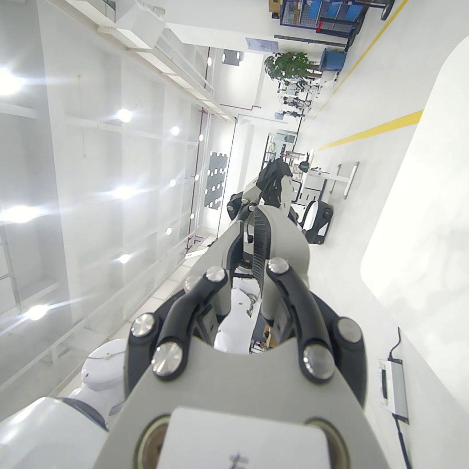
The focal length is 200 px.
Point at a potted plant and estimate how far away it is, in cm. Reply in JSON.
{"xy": [282, 64], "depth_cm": 476.0}
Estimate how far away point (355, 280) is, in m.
1.95
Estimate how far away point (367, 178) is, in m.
2.19
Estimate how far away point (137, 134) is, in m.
5.78
